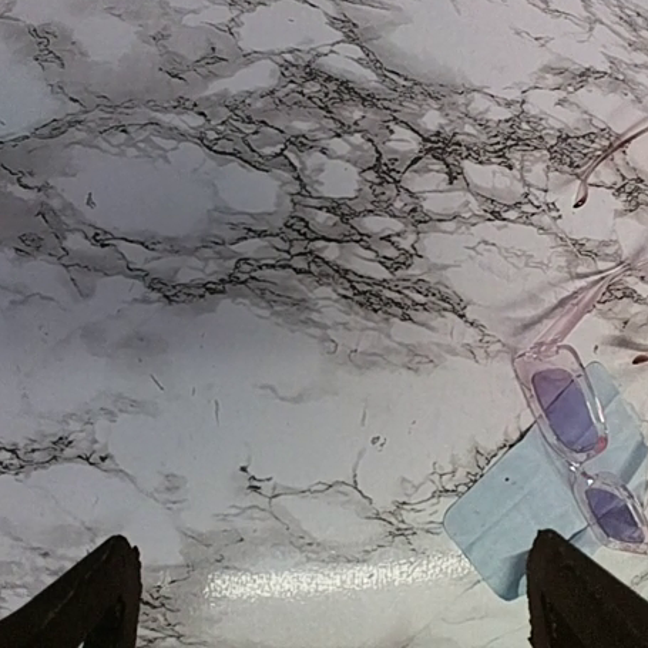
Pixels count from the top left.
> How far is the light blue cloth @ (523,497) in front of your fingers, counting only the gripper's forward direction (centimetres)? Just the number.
11.2
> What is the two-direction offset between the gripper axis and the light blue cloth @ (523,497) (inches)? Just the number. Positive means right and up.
[4.2, -4.0]
